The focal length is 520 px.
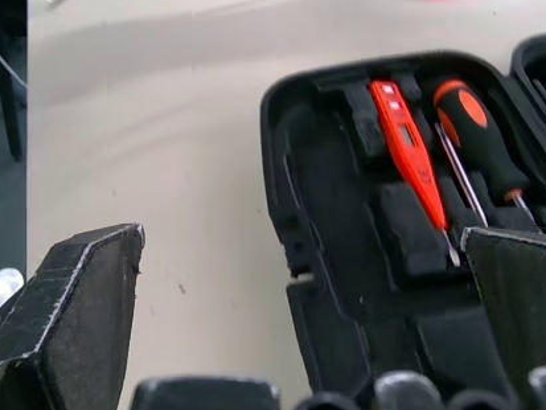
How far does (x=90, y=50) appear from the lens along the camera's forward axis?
0.389 m

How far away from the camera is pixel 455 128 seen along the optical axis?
0.283m

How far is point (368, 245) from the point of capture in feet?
0.832

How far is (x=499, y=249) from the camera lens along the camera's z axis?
3.54 inches

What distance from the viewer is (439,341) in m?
0.207

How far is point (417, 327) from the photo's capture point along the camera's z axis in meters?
0.212

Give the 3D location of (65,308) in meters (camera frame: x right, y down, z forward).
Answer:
(-0.026, 0.013, 0.064)

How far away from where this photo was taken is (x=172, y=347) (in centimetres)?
23.6

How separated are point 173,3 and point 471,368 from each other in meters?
0.353

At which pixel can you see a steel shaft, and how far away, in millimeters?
(462, 173), 263 millimeters

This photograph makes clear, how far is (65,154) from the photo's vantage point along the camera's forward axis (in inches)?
12.59

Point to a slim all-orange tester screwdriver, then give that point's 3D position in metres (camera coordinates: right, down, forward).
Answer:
(414, 162), at (0.072, -0.022, 0.266)

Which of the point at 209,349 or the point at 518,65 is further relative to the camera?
the point at 518,65

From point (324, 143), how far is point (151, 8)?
21.3 cm

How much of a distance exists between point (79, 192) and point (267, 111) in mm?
116

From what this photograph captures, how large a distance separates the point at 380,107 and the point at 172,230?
132mm

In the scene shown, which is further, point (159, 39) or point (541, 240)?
point (159, 39)

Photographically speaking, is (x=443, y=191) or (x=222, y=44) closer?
(x=443, y=191)

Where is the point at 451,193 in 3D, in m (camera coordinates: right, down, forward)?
(0.087, -0.005, 0.255)
